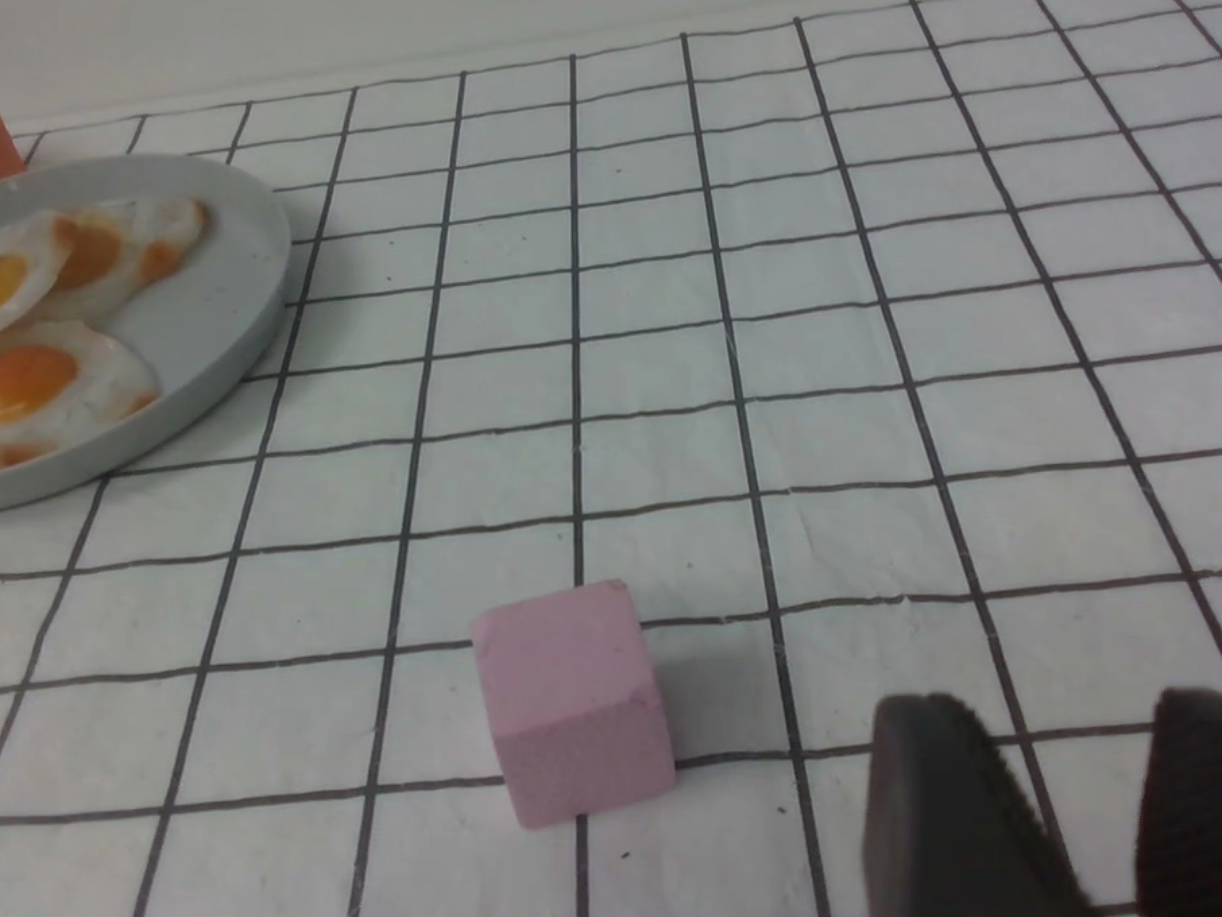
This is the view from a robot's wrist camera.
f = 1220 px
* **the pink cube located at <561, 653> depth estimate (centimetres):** 25.2
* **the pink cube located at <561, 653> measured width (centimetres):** 3.4
